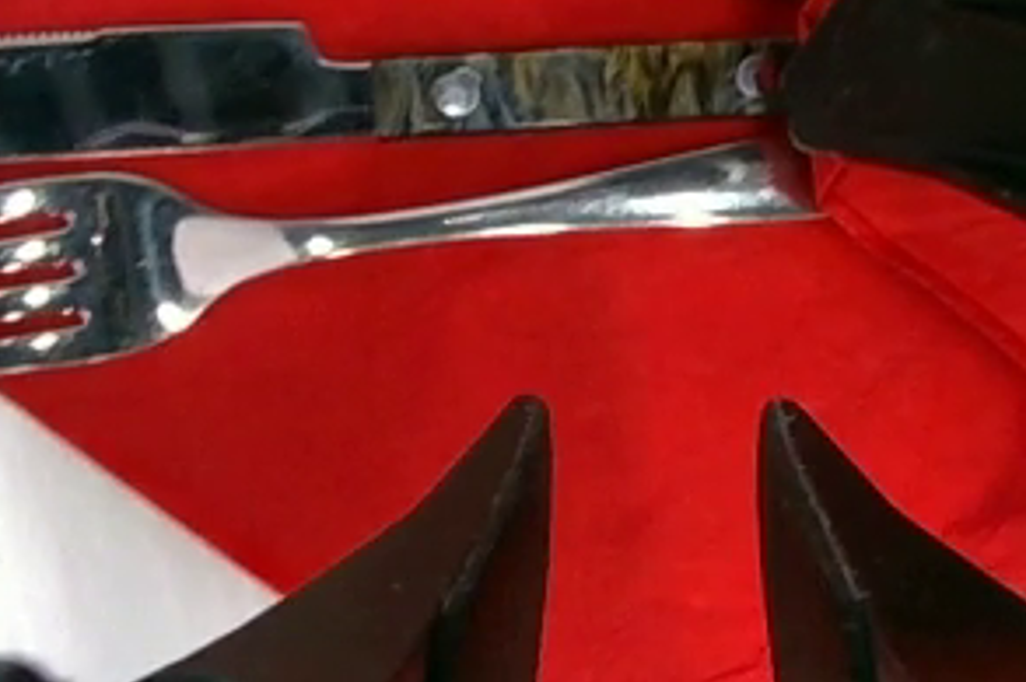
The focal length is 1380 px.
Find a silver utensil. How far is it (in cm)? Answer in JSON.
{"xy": [166, 85], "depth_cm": 19.2}
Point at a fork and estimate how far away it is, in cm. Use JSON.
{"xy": [120, 260], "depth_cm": 19.3}
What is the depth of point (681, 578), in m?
0.219
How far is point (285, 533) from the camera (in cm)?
20.3
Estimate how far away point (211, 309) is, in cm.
19.8
